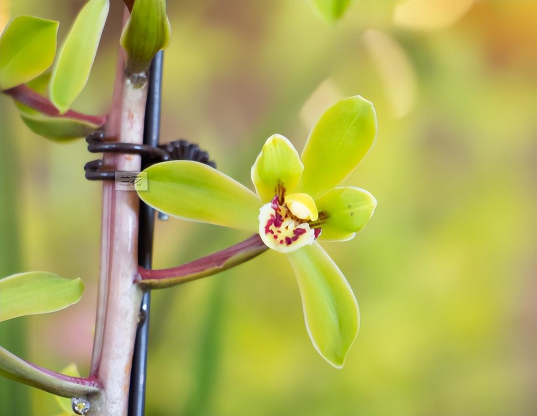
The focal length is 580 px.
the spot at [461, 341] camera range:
18 centimeters
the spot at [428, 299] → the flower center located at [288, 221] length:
5 centimeters
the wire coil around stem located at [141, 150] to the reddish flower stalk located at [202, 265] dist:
4 centimeters
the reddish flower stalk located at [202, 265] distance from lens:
16 centimeters
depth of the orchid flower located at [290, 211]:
16 centimeters
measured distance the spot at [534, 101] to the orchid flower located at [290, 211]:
8 centimeters
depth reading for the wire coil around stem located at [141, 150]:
16 centimeters
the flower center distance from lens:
16 centimeters
